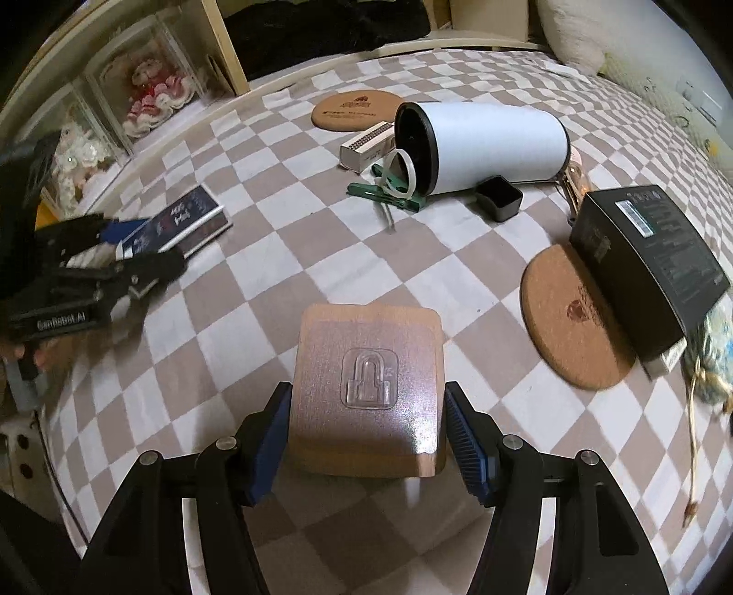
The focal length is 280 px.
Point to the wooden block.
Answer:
(367,379)

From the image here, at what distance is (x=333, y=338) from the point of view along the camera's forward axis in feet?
0.376

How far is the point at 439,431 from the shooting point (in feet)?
0.317

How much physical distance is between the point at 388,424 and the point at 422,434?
1.3 centimetres

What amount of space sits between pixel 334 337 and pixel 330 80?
471 millimetres

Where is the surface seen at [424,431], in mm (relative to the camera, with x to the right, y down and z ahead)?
(20, 42, 96)

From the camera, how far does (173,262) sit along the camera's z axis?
0.170m

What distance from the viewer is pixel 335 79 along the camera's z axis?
1.158 feet

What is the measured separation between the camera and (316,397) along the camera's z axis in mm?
102

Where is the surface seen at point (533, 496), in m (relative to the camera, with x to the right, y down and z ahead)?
(0.040, 0.044, 0.049)

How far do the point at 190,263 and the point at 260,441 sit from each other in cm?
17.7

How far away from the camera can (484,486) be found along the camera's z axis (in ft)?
0.201

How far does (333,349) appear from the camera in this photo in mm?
112

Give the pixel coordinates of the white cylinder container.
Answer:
(485, 147)

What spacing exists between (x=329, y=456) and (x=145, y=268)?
176 mm

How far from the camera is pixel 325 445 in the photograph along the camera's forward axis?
0.092 m
